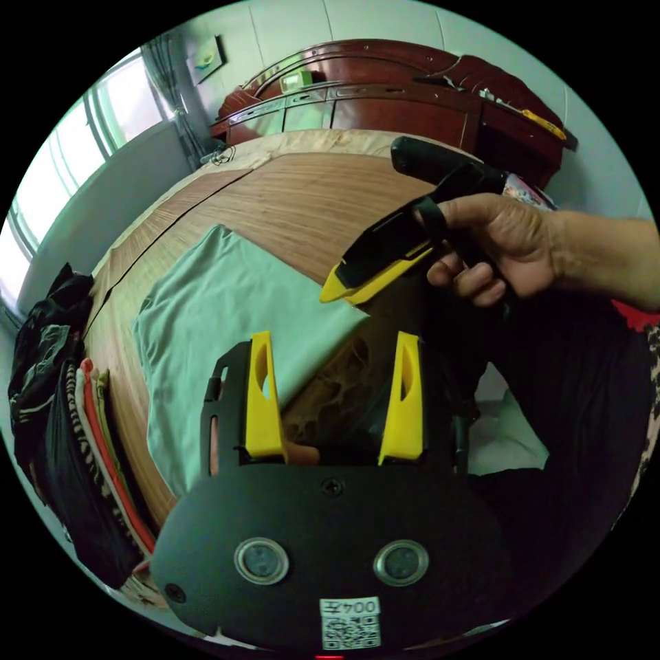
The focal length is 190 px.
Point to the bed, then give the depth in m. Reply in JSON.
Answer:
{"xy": [302, 199], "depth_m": 0.475}

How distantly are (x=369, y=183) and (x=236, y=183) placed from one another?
64.3cm

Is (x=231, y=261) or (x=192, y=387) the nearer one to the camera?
(x=192, y=387)

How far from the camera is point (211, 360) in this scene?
10.05 inches

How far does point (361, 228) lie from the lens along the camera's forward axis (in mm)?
371

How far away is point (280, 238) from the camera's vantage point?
39.0 centimetres

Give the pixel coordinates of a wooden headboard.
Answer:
[386, 89]

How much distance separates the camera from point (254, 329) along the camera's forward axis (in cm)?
27.7

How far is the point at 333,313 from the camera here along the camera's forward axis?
27.0 cm

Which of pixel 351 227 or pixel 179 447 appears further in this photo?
pixel 351 227

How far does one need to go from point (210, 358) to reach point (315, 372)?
0.162 m

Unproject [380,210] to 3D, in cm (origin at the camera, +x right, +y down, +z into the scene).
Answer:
(11.2, -29.9, 39.8)

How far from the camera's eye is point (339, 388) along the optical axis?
0.274 meters

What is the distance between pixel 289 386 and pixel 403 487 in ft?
0.669

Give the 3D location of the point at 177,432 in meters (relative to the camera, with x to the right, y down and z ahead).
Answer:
(-0.223, 0.137, 0.202)

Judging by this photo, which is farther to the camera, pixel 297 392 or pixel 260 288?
pixel 260 288

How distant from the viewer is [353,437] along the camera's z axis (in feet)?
1.060

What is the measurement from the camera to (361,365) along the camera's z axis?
291 millimetres

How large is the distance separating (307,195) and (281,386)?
21.21 inches
